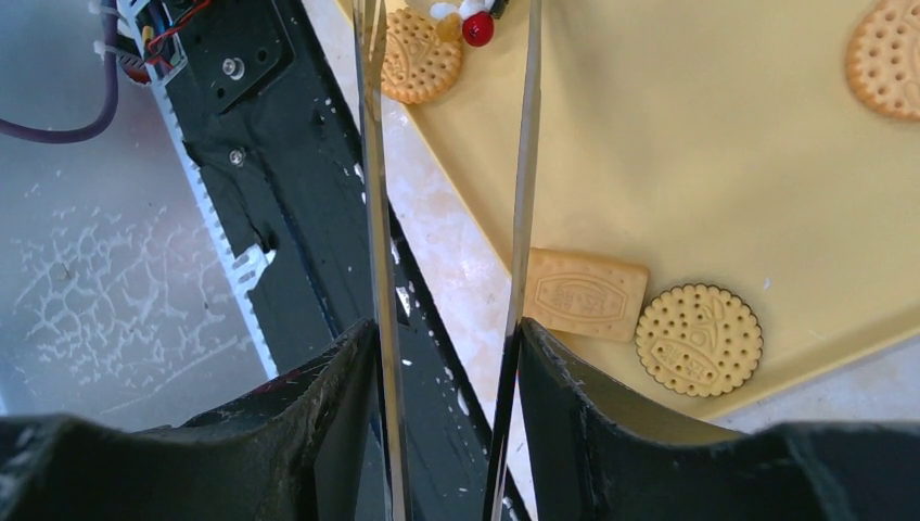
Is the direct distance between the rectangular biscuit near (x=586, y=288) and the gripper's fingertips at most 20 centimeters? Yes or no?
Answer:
yes
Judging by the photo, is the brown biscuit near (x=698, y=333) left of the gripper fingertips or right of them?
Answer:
right
